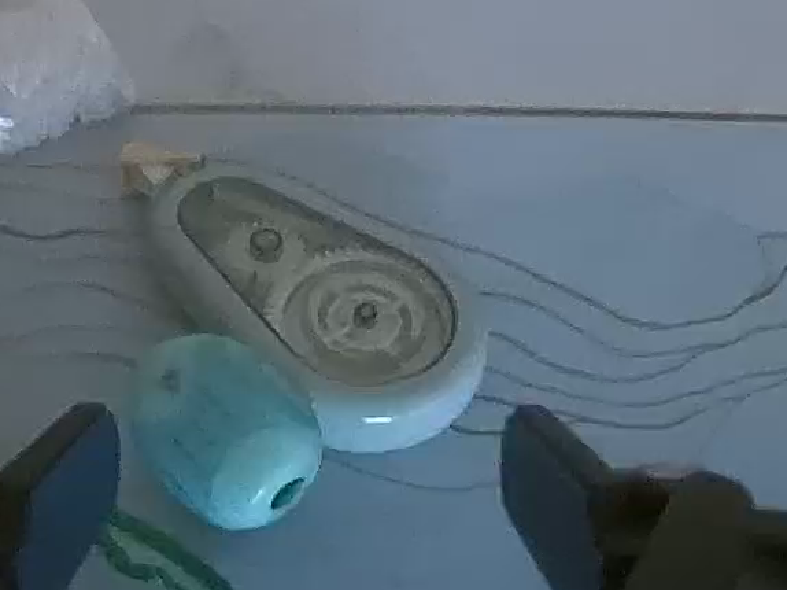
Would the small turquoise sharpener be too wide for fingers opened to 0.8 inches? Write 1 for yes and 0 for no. 1
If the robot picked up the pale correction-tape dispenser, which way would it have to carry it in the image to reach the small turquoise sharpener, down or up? down
